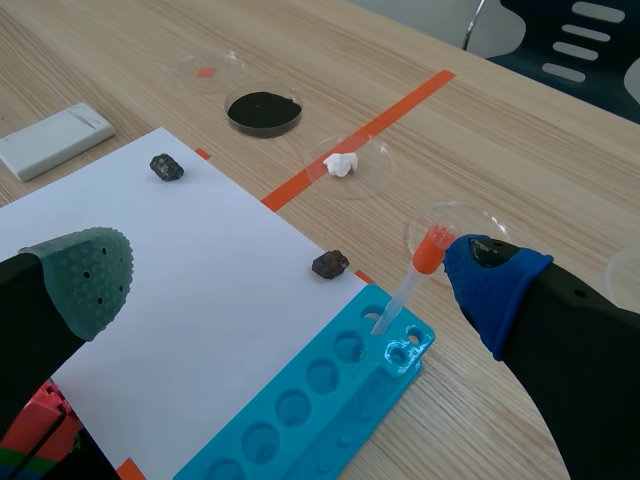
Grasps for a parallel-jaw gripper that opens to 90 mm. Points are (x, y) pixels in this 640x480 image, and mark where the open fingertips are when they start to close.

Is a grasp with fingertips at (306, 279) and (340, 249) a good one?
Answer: Yes

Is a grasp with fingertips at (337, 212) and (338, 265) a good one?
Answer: No

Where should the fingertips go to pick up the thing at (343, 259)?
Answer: [[324, 239], [337, 302]]

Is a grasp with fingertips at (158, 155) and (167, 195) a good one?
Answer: Yes

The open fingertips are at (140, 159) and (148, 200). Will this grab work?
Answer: No

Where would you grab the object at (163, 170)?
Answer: [[136, 190], [194, 153]]

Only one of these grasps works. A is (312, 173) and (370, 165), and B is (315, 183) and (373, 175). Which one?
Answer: A

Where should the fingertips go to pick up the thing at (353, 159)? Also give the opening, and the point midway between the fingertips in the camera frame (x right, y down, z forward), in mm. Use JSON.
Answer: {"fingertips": [[304, 167], [375, 168]], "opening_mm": 72, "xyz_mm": [14, -71, 396]}

